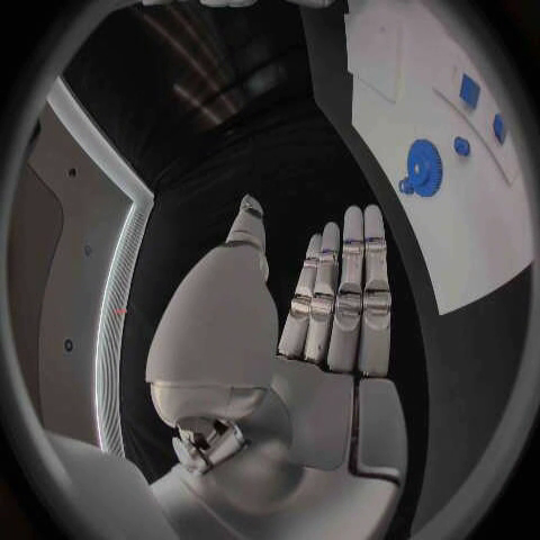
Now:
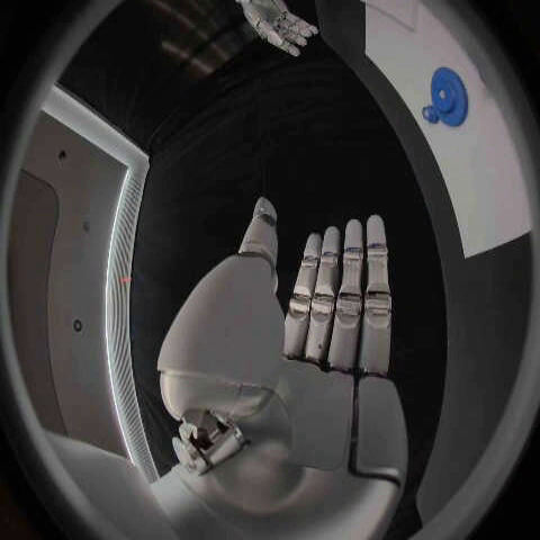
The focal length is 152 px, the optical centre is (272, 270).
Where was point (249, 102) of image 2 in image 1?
[250, 158]
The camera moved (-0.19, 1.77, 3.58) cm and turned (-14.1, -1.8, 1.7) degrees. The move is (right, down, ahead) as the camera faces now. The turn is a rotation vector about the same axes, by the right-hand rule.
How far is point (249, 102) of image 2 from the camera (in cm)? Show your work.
In image 1: (250, 158)
Lens distortion: too large to triangulate
Estimated depth ≈ 76.3 cm
